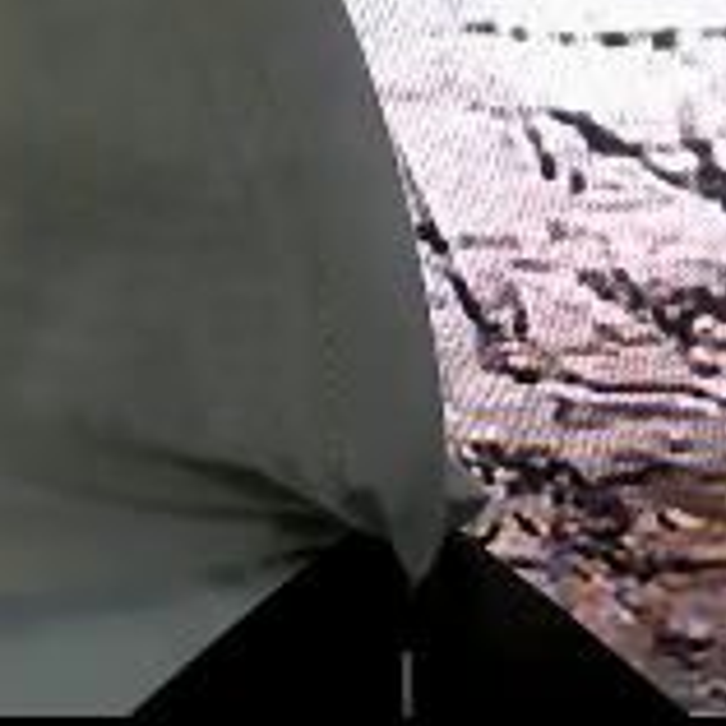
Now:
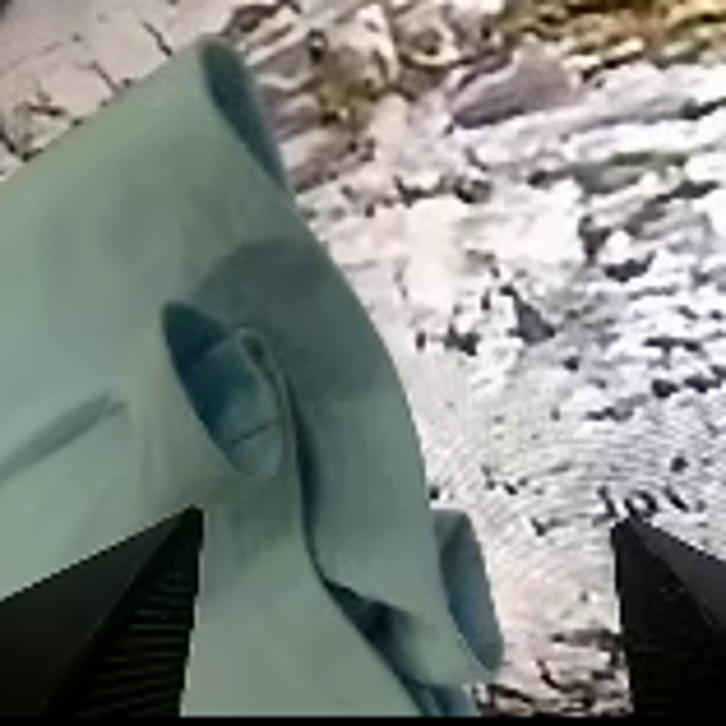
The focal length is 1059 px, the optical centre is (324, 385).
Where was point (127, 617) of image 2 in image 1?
on the gripper
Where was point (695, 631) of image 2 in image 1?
on the gripper
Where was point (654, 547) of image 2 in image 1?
on the gripper
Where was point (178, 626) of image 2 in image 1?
on the gripper
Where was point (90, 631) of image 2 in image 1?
on the gripper
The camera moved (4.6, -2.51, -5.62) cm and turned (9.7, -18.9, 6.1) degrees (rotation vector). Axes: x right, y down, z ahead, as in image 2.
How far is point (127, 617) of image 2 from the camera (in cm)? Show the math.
Same point in image 1: it moves with the camera, so can't triangulate
Depth ~ 13.5 cm
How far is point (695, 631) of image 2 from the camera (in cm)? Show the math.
Same point in image 1: it moves with the camera, so can't triangulate
Depth ~ 13.6 cm
